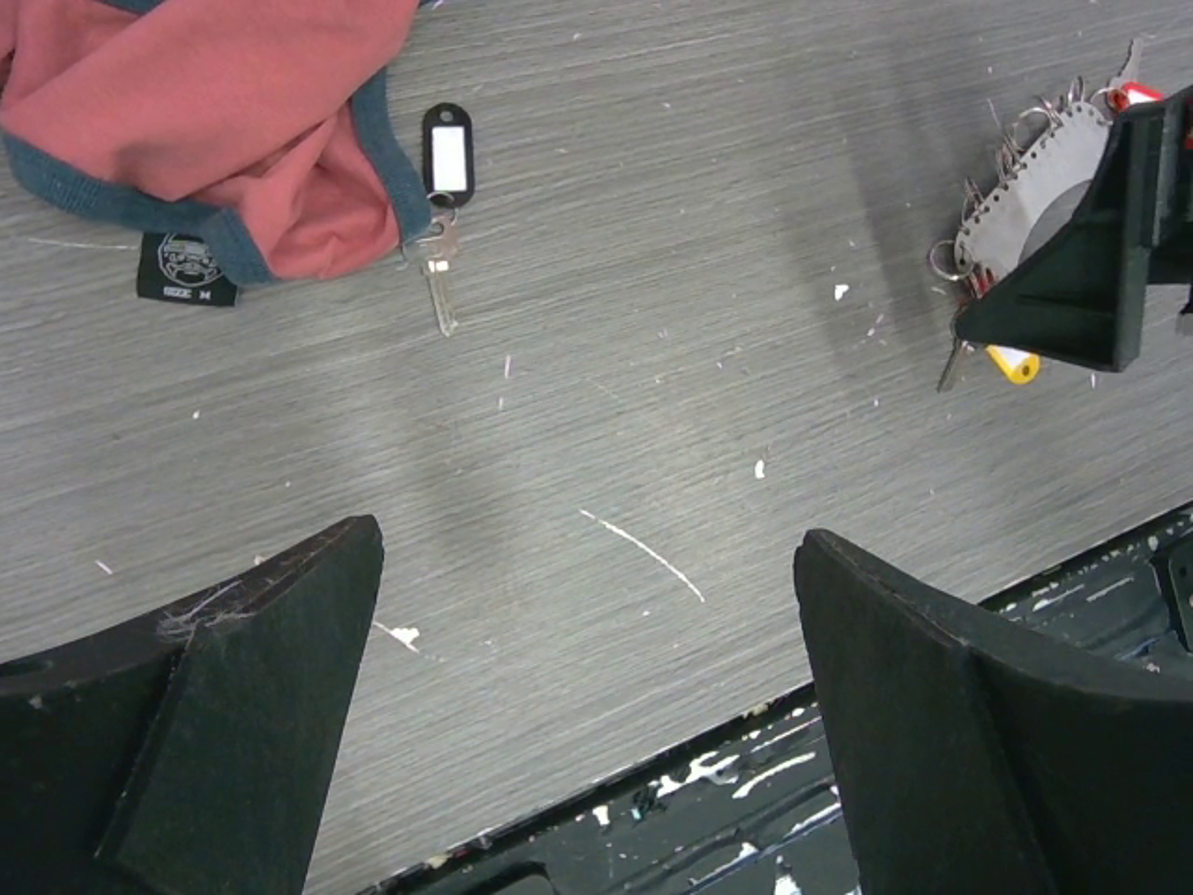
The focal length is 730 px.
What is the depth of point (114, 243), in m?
0.289
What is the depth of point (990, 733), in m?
0.075
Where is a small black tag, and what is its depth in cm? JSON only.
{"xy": [179, 271], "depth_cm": 29.4}
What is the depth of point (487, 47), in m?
0.334
